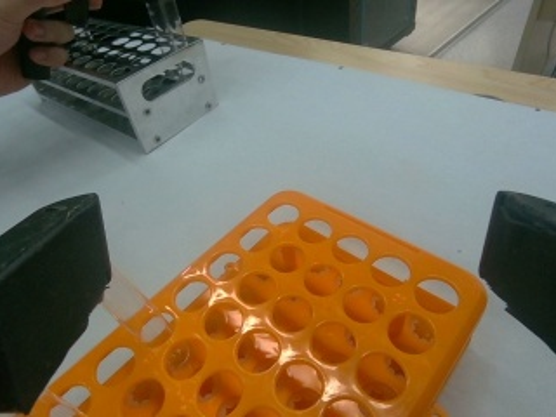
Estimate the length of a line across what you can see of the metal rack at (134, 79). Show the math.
True span ≈ 10.7 cm
Edge pixels: (109, 124), (158, 32)
Span in the image = sqrt((158 - 109)^2 + (124 - 32)^2) = 104 px
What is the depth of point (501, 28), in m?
2.019
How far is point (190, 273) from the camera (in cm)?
19.4
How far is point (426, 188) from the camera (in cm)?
27.8
